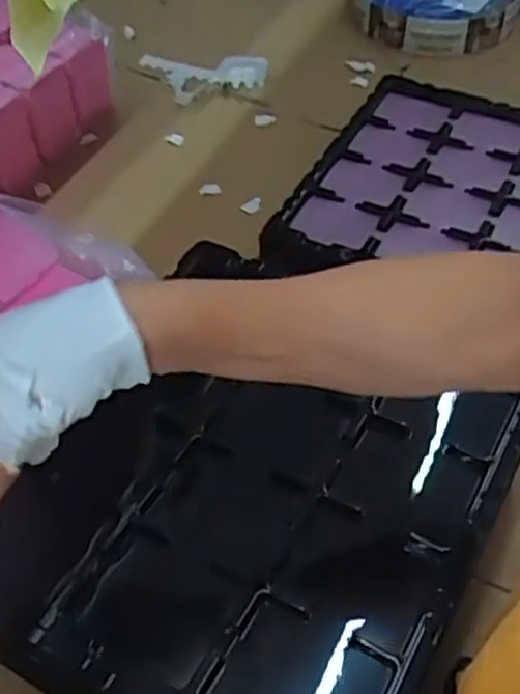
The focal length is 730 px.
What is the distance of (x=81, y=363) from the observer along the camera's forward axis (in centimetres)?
32.1

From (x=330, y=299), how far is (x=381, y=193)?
1.479 feet

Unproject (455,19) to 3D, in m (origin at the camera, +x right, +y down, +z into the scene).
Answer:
(0.223, -0.372, 0.847)

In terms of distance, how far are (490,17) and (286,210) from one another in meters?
0.407

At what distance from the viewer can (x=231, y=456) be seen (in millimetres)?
529

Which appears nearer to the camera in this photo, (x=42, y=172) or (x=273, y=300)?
(x=273, y=300)

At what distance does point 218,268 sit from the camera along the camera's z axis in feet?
2.108

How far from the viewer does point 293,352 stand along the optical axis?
36.2 cm

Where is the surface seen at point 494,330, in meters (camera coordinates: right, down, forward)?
(0.118, -0.008, 0.365)

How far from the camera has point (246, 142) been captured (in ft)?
2.920

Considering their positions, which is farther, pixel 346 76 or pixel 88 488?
pixel 346 76

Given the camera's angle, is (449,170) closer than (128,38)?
Yes

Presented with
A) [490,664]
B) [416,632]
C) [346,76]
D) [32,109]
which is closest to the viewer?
[490,664]

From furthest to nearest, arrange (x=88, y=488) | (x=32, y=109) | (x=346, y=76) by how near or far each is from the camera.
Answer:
(x=346, y=76), (x=32, y=109), (x=88, y=488)

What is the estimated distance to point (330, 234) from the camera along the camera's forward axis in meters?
0.759

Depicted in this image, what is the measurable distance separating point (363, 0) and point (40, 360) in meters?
0.671

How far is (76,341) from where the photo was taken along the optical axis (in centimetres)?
32.0

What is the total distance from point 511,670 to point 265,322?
0.191 m

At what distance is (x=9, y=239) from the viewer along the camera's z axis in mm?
635

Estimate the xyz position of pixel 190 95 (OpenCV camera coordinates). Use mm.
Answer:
(-82, -293, 877)

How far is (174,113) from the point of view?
87.8 cm

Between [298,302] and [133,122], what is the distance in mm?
581

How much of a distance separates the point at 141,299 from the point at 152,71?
65.7 centimetres
